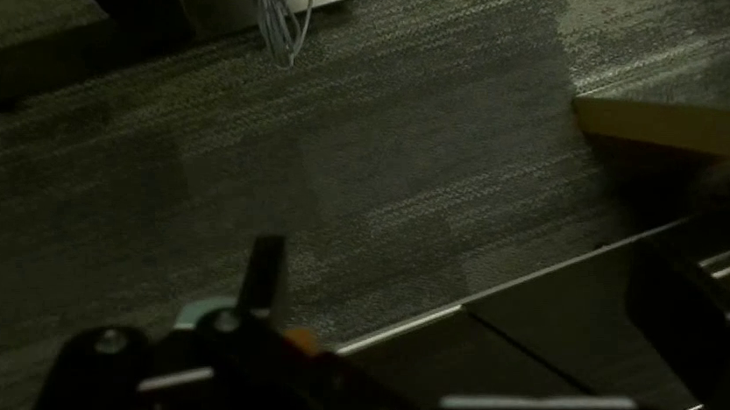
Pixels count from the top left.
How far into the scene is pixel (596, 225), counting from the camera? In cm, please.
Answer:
~110.1 cm
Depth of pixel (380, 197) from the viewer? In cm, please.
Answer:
~104.4 cm
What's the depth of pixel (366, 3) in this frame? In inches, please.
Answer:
~40.4 in
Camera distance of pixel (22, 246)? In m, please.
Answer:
~0.960 m
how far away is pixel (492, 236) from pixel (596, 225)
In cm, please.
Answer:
~18.2 cm
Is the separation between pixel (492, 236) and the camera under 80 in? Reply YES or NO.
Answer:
YES
